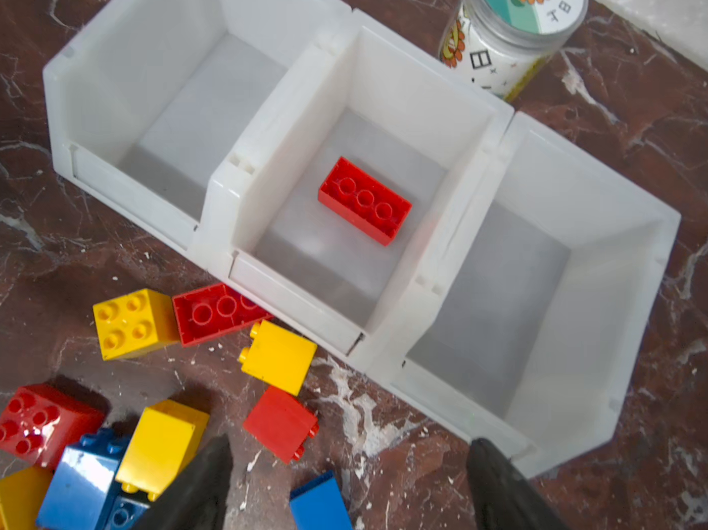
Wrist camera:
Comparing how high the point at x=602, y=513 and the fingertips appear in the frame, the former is lower.
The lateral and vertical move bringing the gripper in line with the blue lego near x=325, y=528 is 14mm left and 150mm down.
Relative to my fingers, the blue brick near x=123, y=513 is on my left.
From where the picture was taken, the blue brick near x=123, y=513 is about 200mm away.
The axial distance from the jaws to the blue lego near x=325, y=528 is 58mm.
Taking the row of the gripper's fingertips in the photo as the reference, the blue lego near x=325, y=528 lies below it.
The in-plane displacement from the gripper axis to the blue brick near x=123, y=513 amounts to 132mm left and 127mm down.
